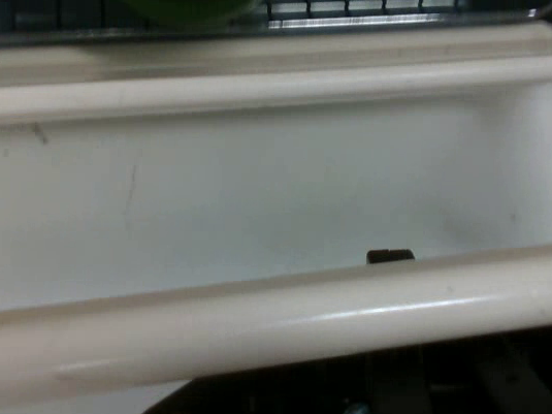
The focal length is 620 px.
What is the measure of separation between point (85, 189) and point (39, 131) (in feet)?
0.104

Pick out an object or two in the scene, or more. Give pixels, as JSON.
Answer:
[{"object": "handle bar", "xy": [291, 314]}]

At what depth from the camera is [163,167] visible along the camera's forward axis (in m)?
0.273

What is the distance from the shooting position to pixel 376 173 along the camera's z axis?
28.8 cm

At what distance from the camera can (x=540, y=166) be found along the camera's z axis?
0.303 meters

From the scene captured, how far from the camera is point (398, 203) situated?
0.287m

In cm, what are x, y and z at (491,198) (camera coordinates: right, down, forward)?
(10.2, -0.4, 29.5)

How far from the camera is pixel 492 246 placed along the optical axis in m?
0.289

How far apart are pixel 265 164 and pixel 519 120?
0.423 feet

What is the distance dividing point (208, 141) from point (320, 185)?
5.4 cm

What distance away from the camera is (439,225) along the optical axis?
0.288 meters

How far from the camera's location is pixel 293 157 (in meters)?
0.284

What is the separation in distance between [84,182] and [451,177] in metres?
0.166

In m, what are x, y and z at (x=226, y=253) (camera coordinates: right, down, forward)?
(-0.021, 0.020, 0.270)

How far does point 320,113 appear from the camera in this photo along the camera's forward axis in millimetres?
289
